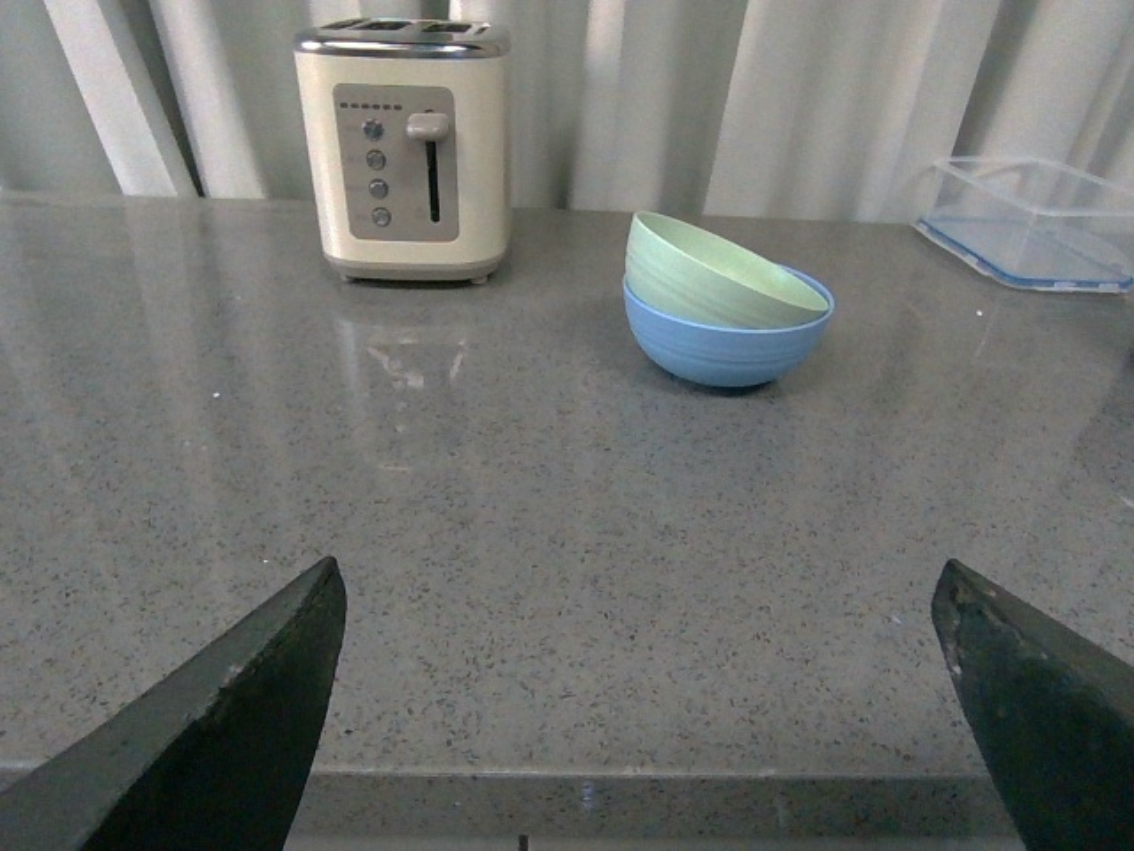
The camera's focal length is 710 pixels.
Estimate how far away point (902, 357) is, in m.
0.510
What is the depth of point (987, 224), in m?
0.673
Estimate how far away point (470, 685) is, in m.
0.259
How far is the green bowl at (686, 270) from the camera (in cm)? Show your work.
Real size ≈ 11.7 cm
Edges: (627, 250), (812, 319)
Apparent size = √((812 − 627)² + (319 − 250)²) = 197 px
Depth = focal length × real size ÷ apparent size = 710 × 11.7 ÷ 197 = 42.2 cm
